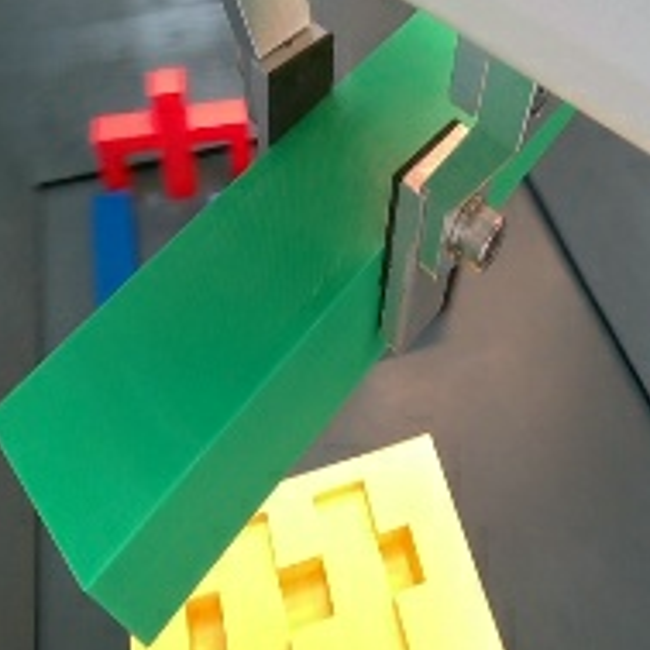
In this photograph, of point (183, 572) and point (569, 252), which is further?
point (569, 252)

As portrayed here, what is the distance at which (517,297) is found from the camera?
21.80 inches

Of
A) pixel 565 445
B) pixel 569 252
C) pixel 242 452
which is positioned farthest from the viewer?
pixel 569 252

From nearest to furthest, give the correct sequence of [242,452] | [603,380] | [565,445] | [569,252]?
1. [242,452]
2. [565,445]
3. [603,380]
4. [569,252]

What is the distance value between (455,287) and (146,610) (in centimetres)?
47.0

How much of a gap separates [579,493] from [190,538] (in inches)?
16.35

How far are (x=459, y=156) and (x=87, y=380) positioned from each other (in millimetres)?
95

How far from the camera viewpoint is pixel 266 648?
1.115ft

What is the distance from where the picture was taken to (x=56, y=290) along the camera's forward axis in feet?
1.742

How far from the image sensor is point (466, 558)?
366 millimetres

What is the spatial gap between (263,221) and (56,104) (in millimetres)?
544

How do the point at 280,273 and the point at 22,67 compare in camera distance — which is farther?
the point at 22,67

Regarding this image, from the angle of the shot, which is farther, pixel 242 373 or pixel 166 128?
pixel 166 128

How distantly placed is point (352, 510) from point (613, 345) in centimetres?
31.0

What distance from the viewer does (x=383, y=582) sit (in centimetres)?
36.5

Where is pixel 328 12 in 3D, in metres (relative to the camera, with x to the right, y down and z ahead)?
(0.004, -0.284, 0.667)

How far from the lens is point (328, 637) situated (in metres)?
0.338

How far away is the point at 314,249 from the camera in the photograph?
0.474 ft

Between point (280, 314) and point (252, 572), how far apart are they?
0.869 feet

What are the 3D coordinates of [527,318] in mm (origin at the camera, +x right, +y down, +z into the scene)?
(202, -5, 541)

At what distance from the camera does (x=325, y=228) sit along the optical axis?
0.148 metres

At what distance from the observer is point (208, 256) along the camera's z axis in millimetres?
142

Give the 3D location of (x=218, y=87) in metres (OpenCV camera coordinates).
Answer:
(-0.123, -0.204, 0.629)
